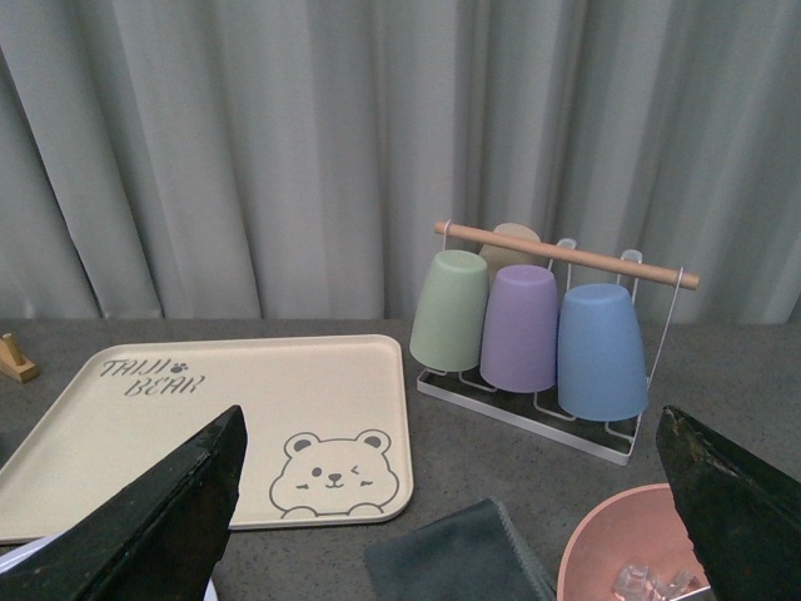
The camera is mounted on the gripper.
For a straight-on approach to the pink bowl at pixel <626, 551>, shift the end effector 14.5 centimetres right and 24.4 centimetres down.
Only counting the approach direction, the pink bowl at pixel <626, 551> is forward of the fingertip plane by 13.3 centimetres.
